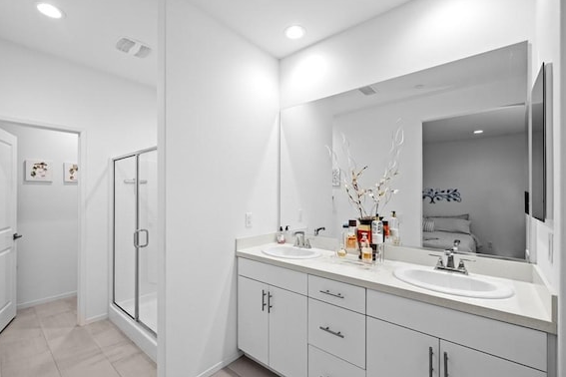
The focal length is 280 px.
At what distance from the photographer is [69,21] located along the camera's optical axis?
2071 millimetres

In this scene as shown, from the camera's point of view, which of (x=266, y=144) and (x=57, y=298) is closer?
(x=266, y=144)

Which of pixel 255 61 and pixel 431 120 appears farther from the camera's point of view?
pixel 255 61

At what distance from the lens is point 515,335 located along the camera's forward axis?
112 centimetres

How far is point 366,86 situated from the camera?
2140 millimetres

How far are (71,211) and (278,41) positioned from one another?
11.2 ft

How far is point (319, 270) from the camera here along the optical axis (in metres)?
1.72

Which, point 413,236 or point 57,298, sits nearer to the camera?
point 413,236

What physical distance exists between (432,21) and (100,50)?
2764mm

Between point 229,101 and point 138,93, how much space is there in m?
1.75

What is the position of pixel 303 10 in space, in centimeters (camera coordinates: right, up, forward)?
(14, 129, 203)

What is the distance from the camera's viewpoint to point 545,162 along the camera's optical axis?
45.3 inches

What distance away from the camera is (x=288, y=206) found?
259 cm

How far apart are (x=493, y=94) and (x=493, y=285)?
1079 millimetres

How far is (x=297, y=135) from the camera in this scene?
2.56 m

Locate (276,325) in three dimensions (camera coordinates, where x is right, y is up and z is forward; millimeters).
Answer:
(-56, -974, 1948)

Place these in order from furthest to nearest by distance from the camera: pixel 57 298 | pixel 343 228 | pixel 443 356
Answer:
pixel 57 298
pixel 343 228
pixel 443 356

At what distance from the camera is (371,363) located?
149cm

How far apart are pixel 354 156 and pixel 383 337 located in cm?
128

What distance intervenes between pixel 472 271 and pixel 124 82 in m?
3.73

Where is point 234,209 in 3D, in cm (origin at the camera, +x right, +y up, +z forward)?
(-40, -18, 222)

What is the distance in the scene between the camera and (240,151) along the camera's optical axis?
7.50 feet

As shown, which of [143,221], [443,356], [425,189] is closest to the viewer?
[443,356]
